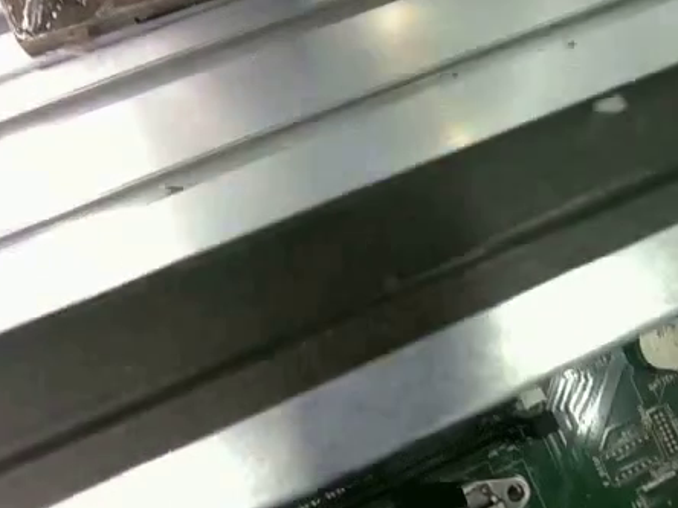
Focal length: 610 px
In camera coordinates, the surface at x=171, y=90 has a depth of 233 mm.
The surface at x=129, y=95 is at a depth of 233 mm.
The range from the camera to the surface at x=594, y=5 is 236 mm.
